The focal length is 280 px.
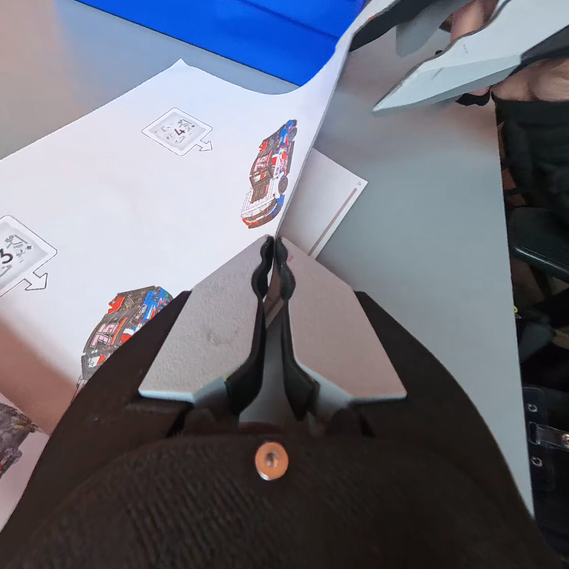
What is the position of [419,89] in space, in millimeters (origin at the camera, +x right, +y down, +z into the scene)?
(67, -99, 136)

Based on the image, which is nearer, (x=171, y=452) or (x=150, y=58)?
(x=171, y=452)

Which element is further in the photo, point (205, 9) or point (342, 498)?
point (205, 9)

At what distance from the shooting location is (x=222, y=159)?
20.2 cm

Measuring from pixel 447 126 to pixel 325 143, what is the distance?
0.497 ft

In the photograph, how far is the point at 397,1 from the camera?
13.0 cm

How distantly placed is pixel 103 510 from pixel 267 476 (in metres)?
0.026

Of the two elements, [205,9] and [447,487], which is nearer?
[447,487]

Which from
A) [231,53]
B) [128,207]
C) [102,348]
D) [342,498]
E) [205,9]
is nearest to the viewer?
[342,498]

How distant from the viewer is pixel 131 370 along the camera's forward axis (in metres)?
0.070

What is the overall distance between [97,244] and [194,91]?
0.158 m

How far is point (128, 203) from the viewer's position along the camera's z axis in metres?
0.171

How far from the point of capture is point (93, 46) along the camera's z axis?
21.9 centimetres

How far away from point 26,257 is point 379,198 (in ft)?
0.780

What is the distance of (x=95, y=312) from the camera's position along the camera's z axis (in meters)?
0.144

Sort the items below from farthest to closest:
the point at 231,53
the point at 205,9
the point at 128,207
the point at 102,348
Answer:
the point at 231,53, the point at 205,9, the point at 128,207, the point at 102,348

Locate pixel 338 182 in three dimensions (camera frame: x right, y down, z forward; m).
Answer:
(0.043, -0.083, 0.220)

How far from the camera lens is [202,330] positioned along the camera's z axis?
8.1cm

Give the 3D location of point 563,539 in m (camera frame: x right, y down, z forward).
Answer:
(0.164, 0.149, 0.183)

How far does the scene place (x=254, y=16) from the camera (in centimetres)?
21.5

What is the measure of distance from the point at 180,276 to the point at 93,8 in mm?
291

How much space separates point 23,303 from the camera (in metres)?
0.137

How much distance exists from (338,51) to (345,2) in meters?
0.096
